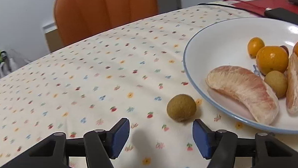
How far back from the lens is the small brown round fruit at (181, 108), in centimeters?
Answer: Roughly 16.9 cm.
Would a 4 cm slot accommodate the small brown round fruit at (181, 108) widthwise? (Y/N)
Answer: Y
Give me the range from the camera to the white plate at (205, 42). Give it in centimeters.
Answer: Depth: 23.2 cm.
